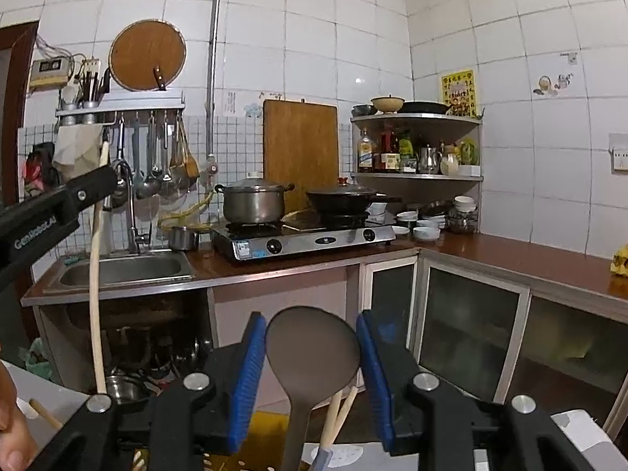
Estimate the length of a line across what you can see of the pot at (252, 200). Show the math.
Real span ≈ 17.6 cm
Opposite edges: (254, 178), (254, 224)
Span in the image = 224 − 178 = 46 px
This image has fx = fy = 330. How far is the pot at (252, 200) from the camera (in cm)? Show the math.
Depth = focal length × real span / span in the image = 330 × 17.6 / 46 = 126.3 cm
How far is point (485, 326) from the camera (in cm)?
116.5
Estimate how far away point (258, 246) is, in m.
1.133
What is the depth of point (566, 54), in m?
1.086
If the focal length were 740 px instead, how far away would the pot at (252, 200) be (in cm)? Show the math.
Depth = focal length × real span / span in the image = 740 × 17.6 / 46 = 283.1 cm
